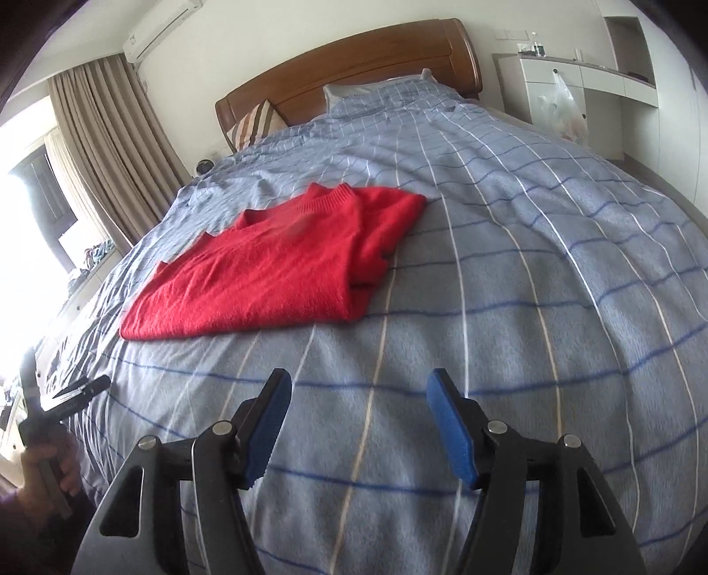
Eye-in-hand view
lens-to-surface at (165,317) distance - 24.7 centimetres
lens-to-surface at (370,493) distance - 9.7 centimetres
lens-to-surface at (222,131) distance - 156.7 centimetres
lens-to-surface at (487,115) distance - 49.9 centimetres
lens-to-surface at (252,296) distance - 21.0 centimetres
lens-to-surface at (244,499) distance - 10.3 centimetres
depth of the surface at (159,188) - 171.5 centimetres
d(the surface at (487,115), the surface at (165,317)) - 76.5 centimetres
